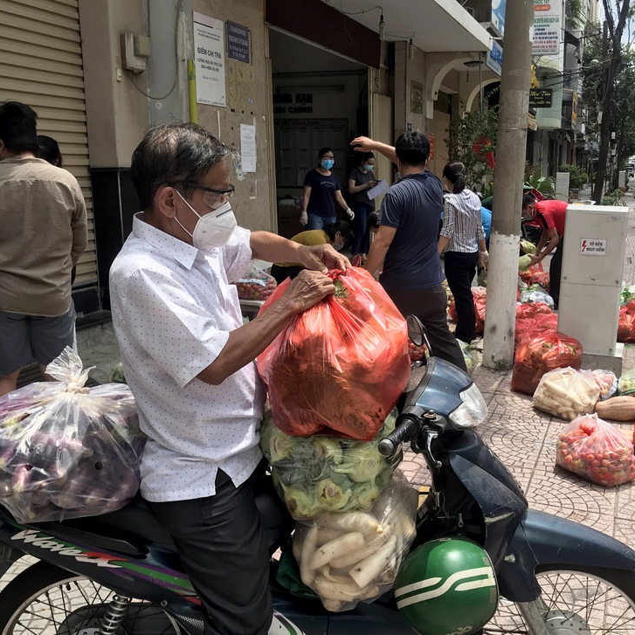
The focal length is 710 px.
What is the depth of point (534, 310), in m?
7.223
